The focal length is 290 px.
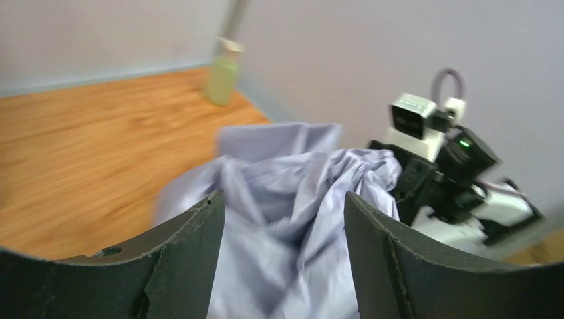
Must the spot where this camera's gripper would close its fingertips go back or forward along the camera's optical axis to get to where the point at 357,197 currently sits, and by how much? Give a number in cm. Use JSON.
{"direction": "back", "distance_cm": 1.8}

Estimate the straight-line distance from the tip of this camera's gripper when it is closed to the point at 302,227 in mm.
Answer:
115

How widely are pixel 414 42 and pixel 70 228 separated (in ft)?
2.618

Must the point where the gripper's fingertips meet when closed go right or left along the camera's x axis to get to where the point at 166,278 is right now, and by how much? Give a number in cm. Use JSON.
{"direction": "left", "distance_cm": 3.0}

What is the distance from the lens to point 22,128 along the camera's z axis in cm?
54.6

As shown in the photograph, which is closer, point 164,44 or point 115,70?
point 115,70

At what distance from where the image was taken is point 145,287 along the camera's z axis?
2.45 inches

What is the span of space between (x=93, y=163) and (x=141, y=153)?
0.305 feet

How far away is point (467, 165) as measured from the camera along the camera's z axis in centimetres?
33.1

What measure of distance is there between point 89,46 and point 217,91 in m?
0.318

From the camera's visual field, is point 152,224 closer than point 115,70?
Yes

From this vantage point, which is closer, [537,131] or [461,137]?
[461,137]

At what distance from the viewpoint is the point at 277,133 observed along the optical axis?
0.364 metres

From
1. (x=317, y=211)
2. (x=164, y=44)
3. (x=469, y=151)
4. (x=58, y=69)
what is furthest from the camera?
(x=164, y=44)

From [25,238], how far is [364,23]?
813 millimetres

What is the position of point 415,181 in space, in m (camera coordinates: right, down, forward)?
(0.130, 0.020, 0.290)

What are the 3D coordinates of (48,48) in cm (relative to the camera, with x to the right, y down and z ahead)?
(-50.6, -24.2, 60.3)

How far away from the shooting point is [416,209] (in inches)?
11.78

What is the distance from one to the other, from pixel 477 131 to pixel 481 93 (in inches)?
3.58

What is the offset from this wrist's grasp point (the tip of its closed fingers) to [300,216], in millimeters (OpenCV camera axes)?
(13, 30, 103)

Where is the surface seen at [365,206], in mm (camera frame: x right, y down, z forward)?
(32, 18, 119)

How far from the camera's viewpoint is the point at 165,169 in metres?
0.630

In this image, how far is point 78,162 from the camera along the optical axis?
0.551 metres

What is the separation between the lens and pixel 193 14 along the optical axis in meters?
0.827

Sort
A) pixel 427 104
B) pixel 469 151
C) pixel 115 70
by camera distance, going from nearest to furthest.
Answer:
pixel 427 104 → pixel 469 151 → pixel 115 70

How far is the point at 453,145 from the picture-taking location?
338 mm

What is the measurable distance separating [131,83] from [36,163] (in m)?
0.326
